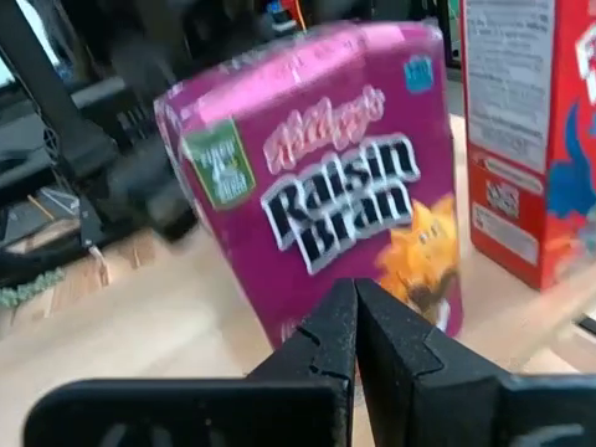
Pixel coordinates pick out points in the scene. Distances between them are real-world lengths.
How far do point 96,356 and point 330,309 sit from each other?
19.2 cm

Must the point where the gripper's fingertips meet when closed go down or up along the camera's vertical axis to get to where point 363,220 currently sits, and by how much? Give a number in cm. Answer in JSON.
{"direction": "up", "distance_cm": 2.0}

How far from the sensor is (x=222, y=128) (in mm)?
92

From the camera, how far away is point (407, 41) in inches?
3.84

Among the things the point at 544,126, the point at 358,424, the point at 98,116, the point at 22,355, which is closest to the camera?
the point at 544,126

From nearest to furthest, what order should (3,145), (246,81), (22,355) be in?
(246,81)
(22,355)
(3,145)

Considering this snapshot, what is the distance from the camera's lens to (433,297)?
140mm

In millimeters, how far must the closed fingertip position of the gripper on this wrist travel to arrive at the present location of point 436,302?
48

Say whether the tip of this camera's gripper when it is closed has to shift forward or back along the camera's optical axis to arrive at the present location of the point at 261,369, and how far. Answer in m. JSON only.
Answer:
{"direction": "back", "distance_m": 0.047}

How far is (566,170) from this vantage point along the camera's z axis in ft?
0.437

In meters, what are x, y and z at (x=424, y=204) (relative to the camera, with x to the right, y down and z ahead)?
(0.038, -0.006, 0.120)

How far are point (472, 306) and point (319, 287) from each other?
0.090 meters

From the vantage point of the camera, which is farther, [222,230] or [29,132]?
[29,132]

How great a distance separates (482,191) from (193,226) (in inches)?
6.11

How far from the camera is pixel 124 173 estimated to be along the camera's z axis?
19.2cm

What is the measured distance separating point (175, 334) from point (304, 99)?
0.549 feet

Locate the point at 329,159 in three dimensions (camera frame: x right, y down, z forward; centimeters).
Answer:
(0.8, -1.7, 10.4)

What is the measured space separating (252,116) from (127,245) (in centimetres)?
57.8

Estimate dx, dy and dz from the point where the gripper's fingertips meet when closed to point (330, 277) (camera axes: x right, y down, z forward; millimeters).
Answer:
(-6, -3, 12)

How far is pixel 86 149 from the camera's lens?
1.456ft

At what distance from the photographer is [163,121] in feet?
0.364

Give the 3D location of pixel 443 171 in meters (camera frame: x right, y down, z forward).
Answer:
(0.043, -0.015, 0.117)

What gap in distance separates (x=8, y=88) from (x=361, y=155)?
128.96 inches

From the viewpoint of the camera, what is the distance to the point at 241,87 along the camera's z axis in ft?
0.317

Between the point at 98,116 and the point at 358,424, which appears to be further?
the point at 98,116

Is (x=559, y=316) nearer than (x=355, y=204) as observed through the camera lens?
No

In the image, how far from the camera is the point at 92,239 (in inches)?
24.57
